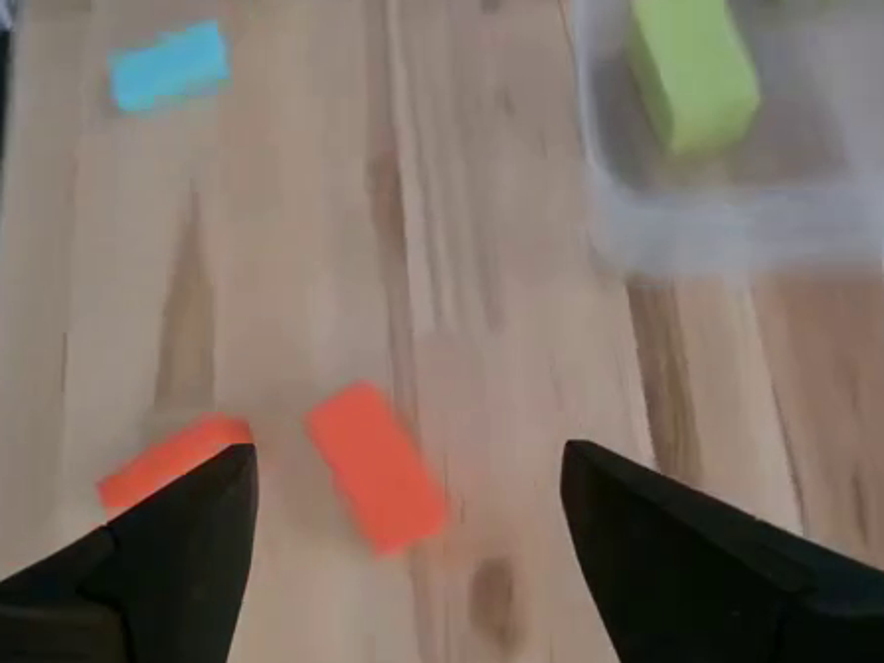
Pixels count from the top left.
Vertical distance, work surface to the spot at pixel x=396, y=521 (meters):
0.03
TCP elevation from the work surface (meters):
0.16
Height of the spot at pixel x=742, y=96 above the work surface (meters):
0.03
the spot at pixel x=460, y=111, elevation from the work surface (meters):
0.00
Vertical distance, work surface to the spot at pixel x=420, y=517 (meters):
0.03
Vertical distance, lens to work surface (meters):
0.27
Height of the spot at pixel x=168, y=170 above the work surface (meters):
0.00
